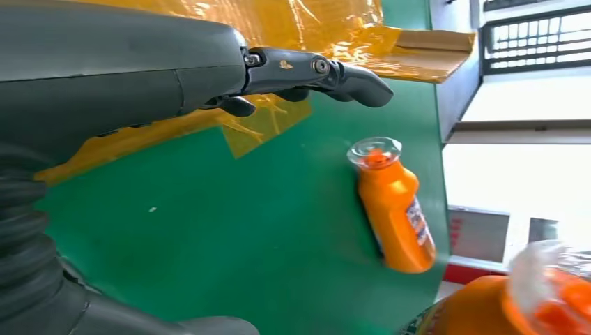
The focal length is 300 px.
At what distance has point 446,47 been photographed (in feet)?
0.875

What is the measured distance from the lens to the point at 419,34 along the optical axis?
0.898 feet

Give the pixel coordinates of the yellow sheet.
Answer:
(335, 28)

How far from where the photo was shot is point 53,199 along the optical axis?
10.9 centimetres

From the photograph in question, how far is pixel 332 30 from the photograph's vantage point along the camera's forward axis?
0.779 ft

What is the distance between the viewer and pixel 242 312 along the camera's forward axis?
18.8cm
